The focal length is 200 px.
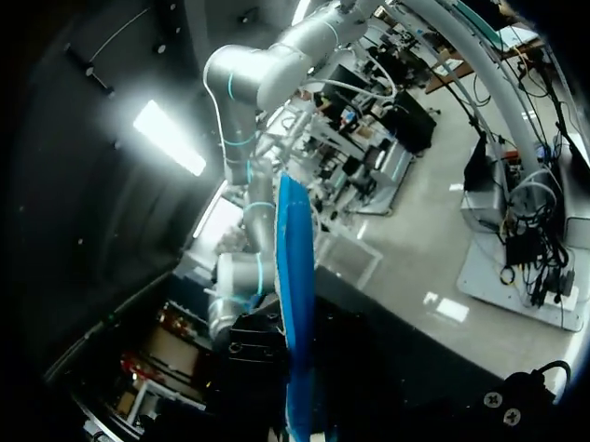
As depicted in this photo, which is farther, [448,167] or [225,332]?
[448,167]

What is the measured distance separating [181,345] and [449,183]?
5166 millimetres

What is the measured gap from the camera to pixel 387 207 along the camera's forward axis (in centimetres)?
169.5

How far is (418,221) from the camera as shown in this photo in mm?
1292

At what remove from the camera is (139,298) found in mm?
3361

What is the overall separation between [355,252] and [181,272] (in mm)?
1764

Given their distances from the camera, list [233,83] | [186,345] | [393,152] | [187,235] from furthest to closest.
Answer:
[187,235], [186,345], [393,152], [233,83]

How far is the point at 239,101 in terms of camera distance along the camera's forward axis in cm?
32.5

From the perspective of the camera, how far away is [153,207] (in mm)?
3347

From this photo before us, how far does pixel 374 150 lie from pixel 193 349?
16.123 ft

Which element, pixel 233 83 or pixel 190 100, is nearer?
pixel 233 83

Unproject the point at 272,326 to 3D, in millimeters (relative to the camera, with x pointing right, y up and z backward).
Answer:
(-11, -50, -83)

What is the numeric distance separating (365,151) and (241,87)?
1941mm

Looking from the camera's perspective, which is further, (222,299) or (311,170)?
(311,170)

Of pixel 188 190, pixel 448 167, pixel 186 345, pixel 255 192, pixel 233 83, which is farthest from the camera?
pixel 188 190

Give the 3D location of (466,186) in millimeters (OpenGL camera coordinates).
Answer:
(764, 163, -623)

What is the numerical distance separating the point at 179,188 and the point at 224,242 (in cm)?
201.6

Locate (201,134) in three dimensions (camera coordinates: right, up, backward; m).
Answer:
(-1.918, 1.786, -3.448)

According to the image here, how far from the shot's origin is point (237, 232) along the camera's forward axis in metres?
5.458

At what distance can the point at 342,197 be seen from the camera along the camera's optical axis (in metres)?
3.069

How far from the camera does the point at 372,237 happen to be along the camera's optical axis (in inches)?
70.20

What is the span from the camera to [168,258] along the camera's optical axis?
4.901 m

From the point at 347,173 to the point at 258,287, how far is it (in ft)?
6.997
